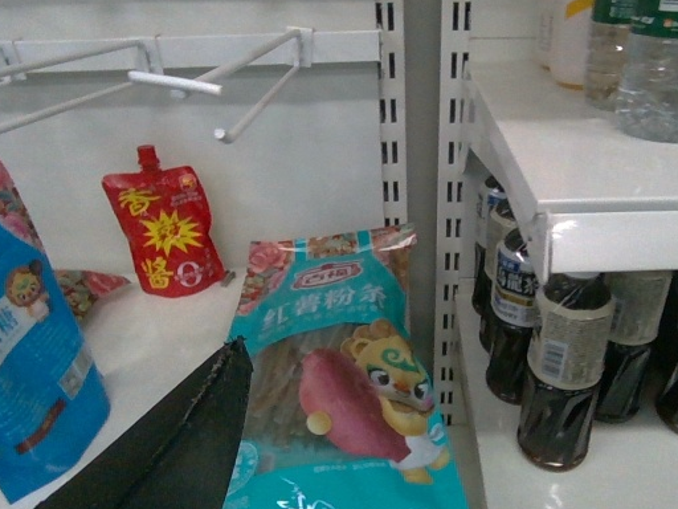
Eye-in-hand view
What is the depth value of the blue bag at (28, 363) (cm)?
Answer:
That's 38.7 centimeters.
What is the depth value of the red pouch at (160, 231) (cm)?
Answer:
That's 57.8 centimeters.
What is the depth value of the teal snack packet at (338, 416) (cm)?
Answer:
That's 39.6 centimeters.
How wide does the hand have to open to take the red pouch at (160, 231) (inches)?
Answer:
Best guess: 3.7 inches.
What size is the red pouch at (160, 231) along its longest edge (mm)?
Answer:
It comes to about 177 millimeters.
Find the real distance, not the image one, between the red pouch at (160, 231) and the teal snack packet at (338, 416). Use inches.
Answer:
Just about 12.5 inches.
